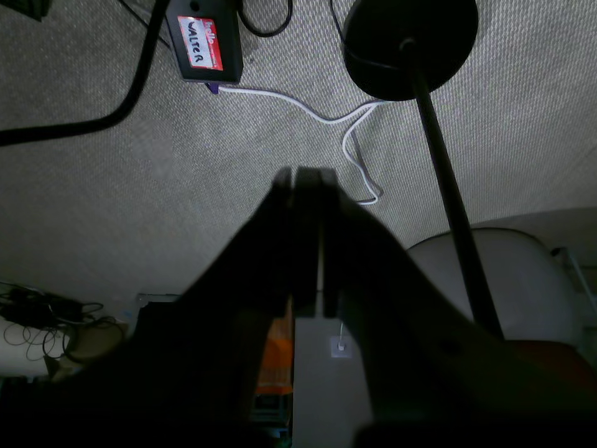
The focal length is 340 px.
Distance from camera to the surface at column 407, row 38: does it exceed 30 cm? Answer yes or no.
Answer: yes
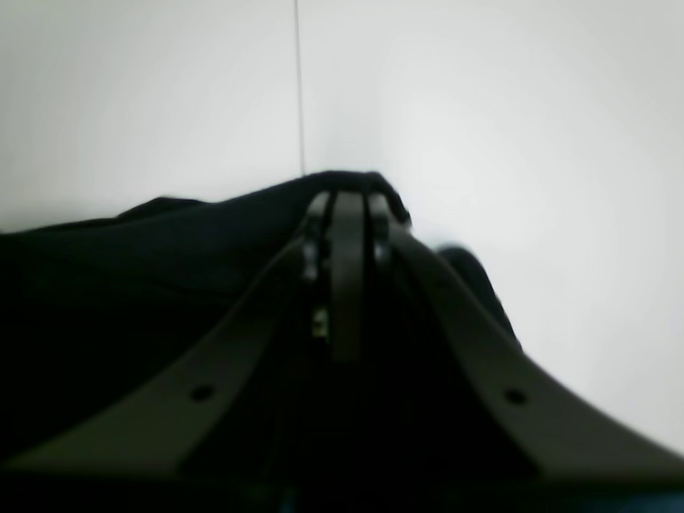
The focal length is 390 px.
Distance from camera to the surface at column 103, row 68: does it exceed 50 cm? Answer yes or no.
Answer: no
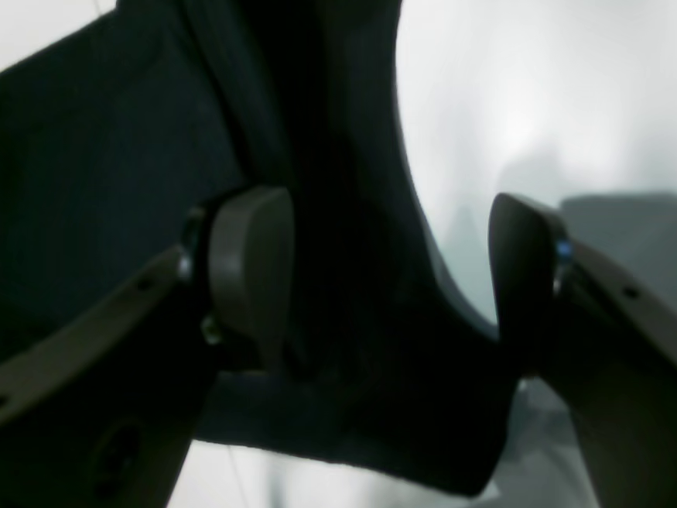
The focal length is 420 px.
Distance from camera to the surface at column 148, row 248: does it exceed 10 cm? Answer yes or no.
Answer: yes
